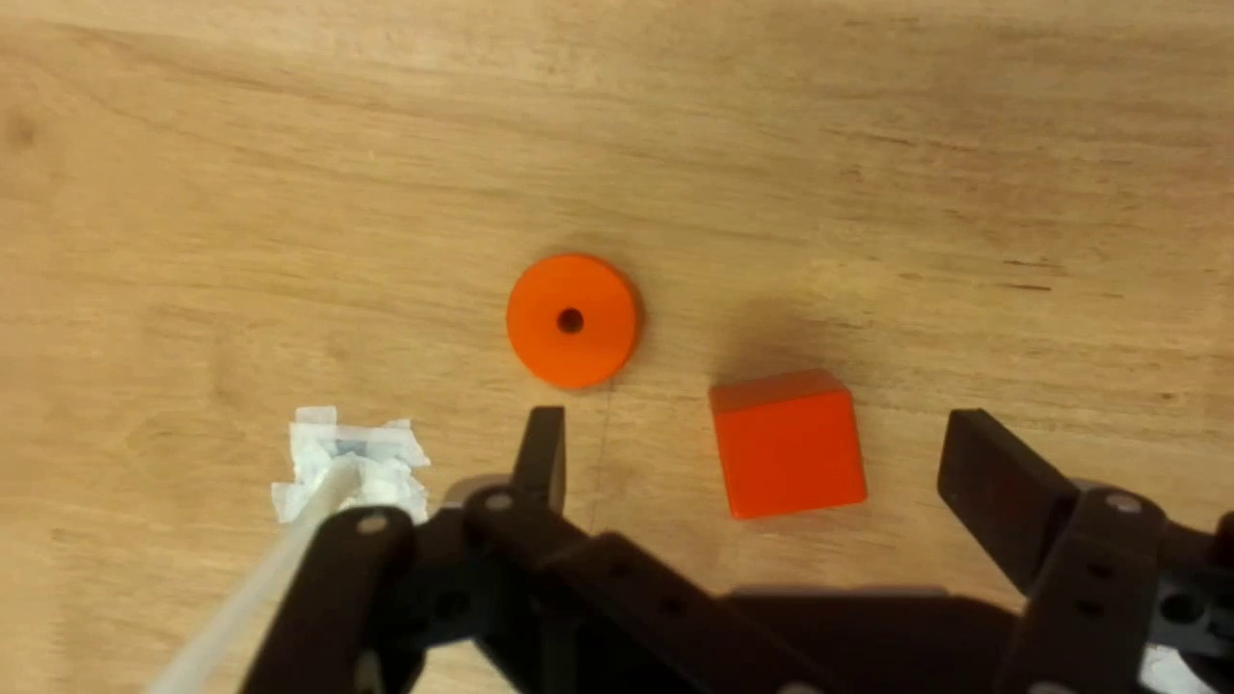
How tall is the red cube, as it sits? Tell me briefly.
As it sits, the red cube is 3.4 centimetres tall.

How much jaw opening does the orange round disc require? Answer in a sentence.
To fit around the orange round disc, the fingers should spread 3.6 centimetres.

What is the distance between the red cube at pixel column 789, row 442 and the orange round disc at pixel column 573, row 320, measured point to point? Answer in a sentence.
Measured point to point, the red cube at pixel column 789, row 442 and the orange round disc at pixel column 573, row 320 are 6.8 centimetres apart.

